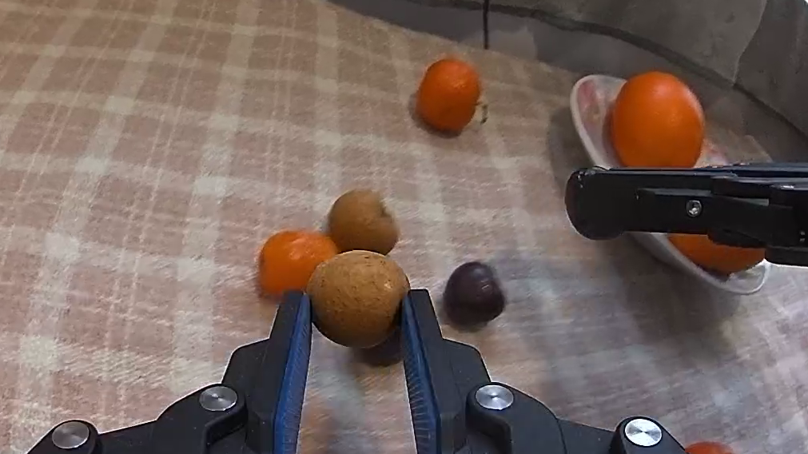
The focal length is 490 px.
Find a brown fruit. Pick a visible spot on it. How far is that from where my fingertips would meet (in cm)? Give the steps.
Where the fingertips would meet: at (355, 305), depth ≈ 13.1 cm
Brown fruit: at (363, 221), depth ≈ 18.0 cm
Forward = object depth - fingertip depth = 18.0 - 13.1 = 4.9 cm
Right of the fingertips ≈ 0.3 cm
Down from the fingertips ≈ -1.9 cm
Straight-line distance = √(forward² + right² + down²) = √(4.9² + 0.3² + (-1.9)²) = 5.3 cm
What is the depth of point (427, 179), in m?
0.23
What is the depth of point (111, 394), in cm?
12.1
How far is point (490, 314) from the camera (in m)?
0.17
